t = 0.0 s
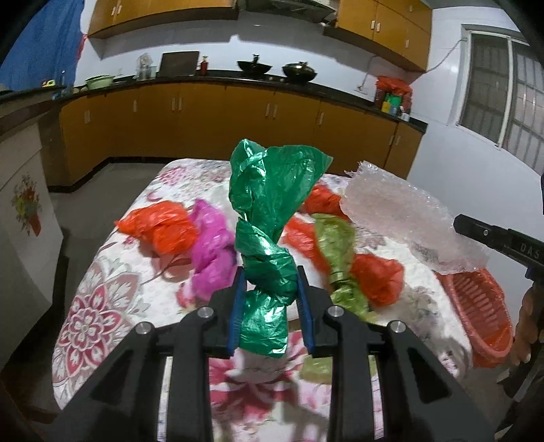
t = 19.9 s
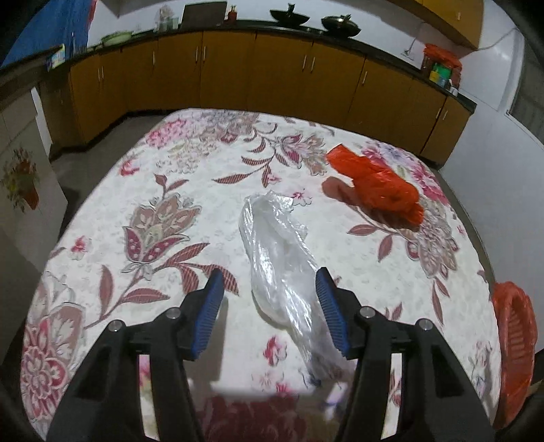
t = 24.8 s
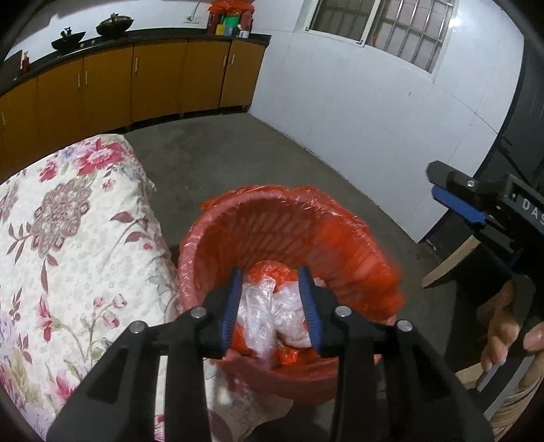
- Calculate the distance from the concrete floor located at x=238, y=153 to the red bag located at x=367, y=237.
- ~120.4 centimetres
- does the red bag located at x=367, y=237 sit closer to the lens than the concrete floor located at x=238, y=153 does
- yes
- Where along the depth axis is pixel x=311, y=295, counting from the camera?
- ~9.5 centimetres
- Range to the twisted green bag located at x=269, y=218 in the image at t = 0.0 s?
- ~11.7 centimetres
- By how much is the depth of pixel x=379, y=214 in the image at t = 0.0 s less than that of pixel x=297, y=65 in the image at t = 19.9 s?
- 93.0 centimetres
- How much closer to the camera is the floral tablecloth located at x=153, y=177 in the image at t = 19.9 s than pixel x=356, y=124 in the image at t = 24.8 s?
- 101.3 centimetres
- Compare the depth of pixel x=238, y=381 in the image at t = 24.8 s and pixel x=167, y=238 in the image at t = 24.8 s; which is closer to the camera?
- pixel x=238, y=381 in the image at t = 24.8 s
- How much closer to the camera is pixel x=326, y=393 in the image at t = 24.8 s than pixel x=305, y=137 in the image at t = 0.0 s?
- 148.1 centimetres
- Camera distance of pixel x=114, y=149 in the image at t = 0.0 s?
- ~145.6 centimetres
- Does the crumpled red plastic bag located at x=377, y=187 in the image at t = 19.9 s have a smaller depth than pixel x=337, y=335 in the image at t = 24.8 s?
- no
